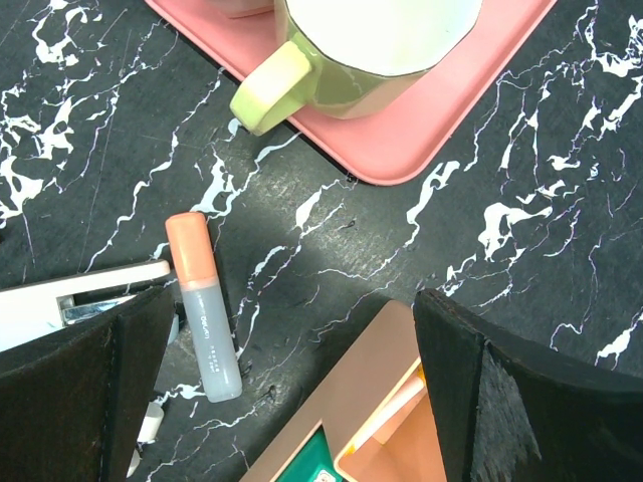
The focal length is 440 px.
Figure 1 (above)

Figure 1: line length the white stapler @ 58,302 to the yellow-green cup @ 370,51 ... 0.213 meters
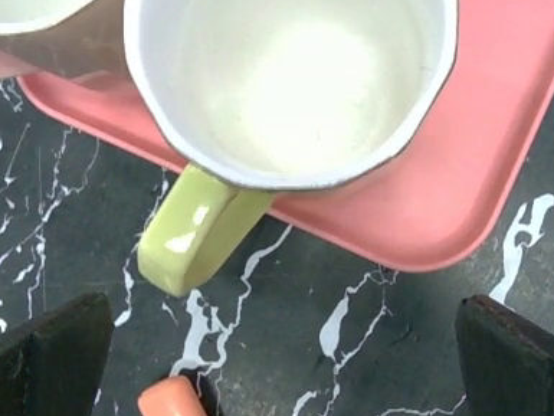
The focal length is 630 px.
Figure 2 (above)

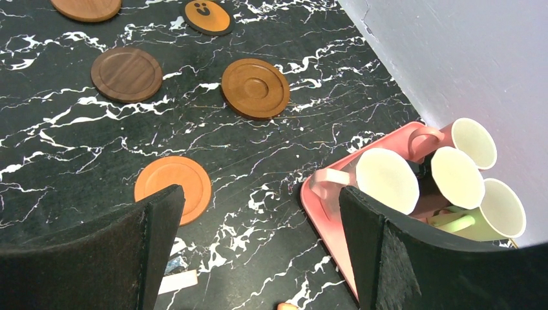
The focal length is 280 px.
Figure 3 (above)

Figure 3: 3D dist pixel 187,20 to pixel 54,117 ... 0.243 meters
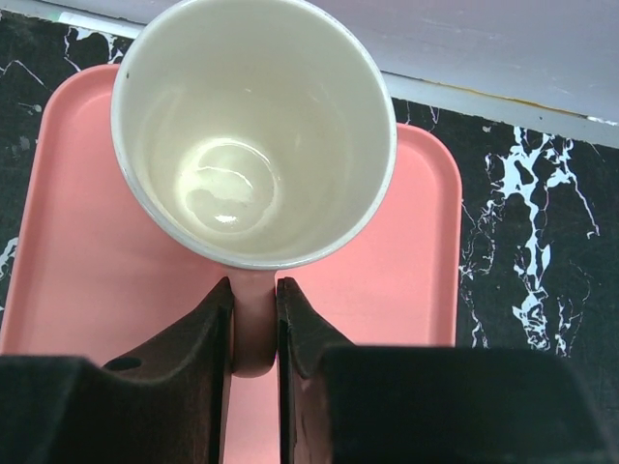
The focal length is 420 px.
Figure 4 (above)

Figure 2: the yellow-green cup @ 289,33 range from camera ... 0.168 meters
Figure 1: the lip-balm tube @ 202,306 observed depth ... 0.259 meters
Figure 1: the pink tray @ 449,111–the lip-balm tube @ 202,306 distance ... 0.200 meters
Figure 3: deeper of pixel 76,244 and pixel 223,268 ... pixel 223,268
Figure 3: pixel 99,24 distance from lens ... 0.405 meters
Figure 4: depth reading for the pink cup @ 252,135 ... 0.150 meters
